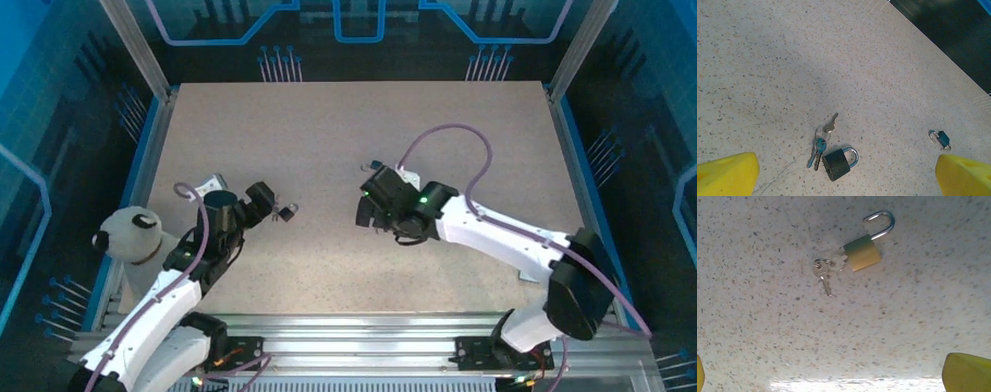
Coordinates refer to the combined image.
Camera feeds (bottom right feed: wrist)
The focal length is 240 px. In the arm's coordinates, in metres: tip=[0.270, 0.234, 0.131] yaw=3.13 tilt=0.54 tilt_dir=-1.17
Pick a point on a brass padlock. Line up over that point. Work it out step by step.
Brass padlock: pixel (862, 253)
Where the gripper would land: (854, 321)
Offset right in the picture ≈ 0.009 m
Offset up in the picture ≈ 0.057 m
Picture right, in the arm's axes = (cos(yaw), sin(yaw)) = (cos(3.13), sin(3.13)) = (-1.000, 0.012)
Picture up, in the arm's axes = (-sin(yaw), cos(yaw)) = (-0.012, -1.000)
Move = offset right × picture right + offset up × picture up = 0.009 × (-1.000, 0.012) + 0.057 × (-0.012, -1.000) = (-0.010, -0.057) m
Target = tip + move = (0.270, 0.234) + (-0.010, -0.057) = (0.260, 0.177) m
Length of the move = √((-0.010)² + (-0.057)²) = 0.058 m
Lined up to begin with (within 0.02 m)? 0.058 ≥ 0.02, so no
